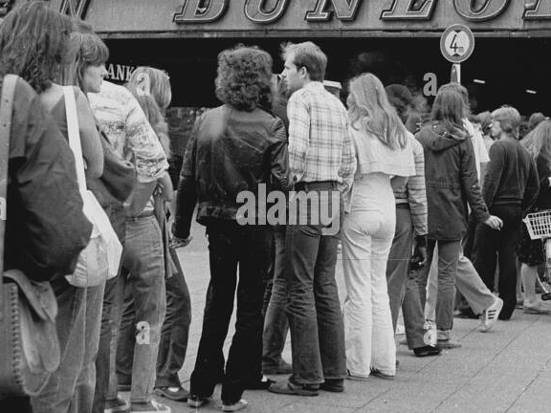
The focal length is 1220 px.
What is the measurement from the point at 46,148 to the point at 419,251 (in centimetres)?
667

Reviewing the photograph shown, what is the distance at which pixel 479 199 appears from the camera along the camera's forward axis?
401 inches

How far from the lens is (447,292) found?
10340 millimetres

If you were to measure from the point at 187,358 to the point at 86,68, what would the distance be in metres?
3.64

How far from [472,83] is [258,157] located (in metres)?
30.8

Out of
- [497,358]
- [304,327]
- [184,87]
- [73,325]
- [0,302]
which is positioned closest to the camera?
[0,302]

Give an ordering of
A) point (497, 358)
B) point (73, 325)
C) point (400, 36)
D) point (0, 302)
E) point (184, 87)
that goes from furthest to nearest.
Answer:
point (184, 87) > point (400, 36) > point (497, 358) > point (73, 325) > point (0, 302)

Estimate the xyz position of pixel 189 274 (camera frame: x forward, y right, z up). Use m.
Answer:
(15.12, -1.06, -0.85)

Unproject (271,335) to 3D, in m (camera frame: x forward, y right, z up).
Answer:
(8.43, -0.03, -0.89)

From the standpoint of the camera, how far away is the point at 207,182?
729 cm

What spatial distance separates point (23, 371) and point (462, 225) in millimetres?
7535

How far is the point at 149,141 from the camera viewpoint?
21.7 ft

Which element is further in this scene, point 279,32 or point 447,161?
point 279,32

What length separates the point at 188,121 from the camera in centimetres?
6615

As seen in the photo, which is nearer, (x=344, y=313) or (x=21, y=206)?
(x=21, y=206)

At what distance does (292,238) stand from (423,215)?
1.72 m

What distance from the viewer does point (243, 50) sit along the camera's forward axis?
7470 mm

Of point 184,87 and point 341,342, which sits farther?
point 184,87

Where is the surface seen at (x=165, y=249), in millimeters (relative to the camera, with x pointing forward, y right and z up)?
(7268, -655, -253)

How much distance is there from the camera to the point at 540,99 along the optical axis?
136ft

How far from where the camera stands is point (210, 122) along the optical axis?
7373 millimetres

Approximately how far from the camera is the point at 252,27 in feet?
97.2

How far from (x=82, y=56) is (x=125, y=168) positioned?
0.66 metres
